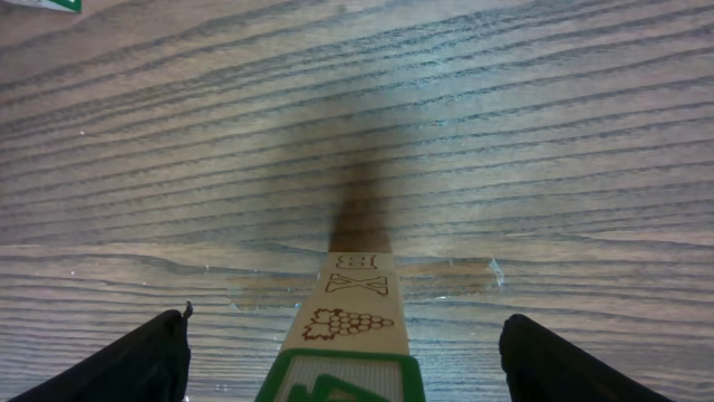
the point at (59, 318) ↔ the point at (541, 233) distance (millimetres) = 243
real distance the point at (17, 112) to the point at (180, 114) (millimetres) = 80
the point at (611, 194) range from camera (millimetres) = 157
range to the point at (180, 114) (millimetres) = 165
the point at (569, 185) / the point at (261, 178) distance (millimetres) = 138
the point at (17, 112) range from camera (millimetres) = 170
